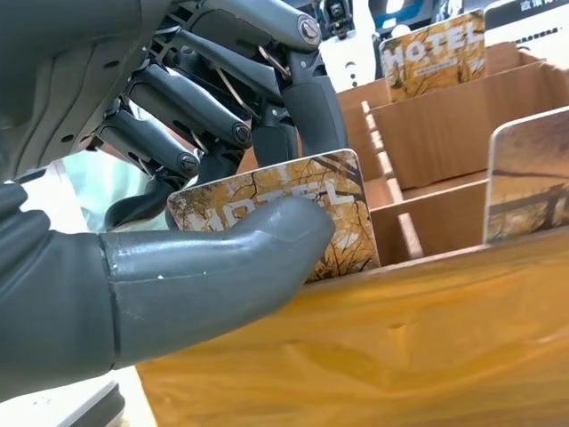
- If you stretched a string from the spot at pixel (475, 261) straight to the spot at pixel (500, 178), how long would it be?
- 27 mm
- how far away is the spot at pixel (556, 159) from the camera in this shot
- 92 mm
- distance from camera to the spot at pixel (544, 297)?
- 109 mm
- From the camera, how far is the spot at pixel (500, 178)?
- 97 mm
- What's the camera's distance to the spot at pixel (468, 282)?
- 112 mm
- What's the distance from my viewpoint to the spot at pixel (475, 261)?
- 110 mm
